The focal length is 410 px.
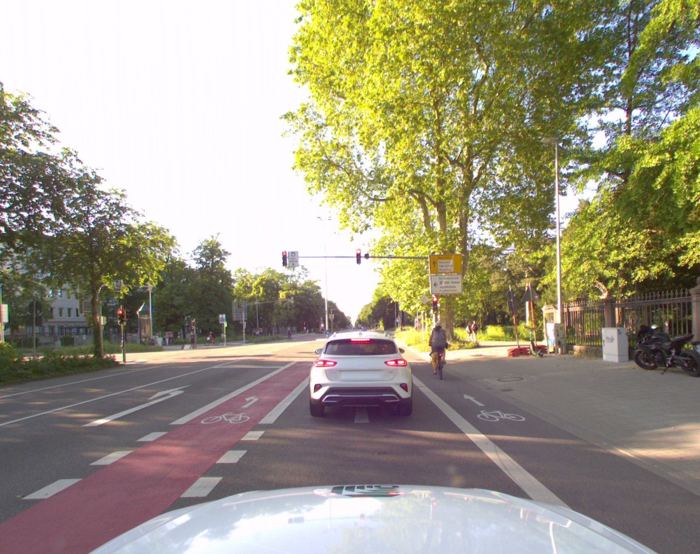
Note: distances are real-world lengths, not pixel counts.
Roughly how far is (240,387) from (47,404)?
4.24 m

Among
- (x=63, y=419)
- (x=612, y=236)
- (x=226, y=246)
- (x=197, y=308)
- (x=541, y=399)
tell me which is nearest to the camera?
(x=63, y=419)

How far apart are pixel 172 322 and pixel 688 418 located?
6568 cm

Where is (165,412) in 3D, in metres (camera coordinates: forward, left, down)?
(7.77, 3.52, 2.57)

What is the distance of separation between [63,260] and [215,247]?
150 feet

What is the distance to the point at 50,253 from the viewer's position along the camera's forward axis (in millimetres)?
18875

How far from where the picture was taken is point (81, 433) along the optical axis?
6.22 metres

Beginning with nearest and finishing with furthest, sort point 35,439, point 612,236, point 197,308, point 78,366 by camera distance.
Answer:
point 35,439 → point 612,236 → point 78,366 → point 197,308

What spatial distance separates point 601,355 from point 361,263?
12.9 m

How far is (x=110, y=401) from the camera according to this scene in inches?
357

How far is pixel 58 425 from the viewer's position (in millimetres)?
6702

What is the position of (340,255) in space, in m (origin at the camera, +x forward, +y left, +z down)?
(23.84, 0.49, -1.10)

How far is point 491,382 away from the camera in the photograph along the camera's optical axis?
1096 cm

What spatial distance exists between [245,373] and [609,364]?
11.6 meters

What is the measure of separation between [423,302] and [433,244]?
3.46 metres

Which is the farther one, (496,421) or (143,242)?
(143,242)

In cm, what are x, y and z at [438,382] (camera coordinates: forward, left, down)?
(1131, -249, 295)

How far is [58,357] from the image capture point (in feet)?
61.1

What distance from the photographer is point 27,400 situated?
10.2 m

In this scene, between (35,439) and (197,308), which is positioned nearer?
(35,439)

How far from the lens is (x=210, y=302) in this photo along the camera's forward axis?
2569 inches

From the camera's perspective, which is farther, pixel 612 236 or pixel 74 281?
pixel 74 281

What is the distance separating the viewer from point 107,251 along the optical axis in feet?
66.3
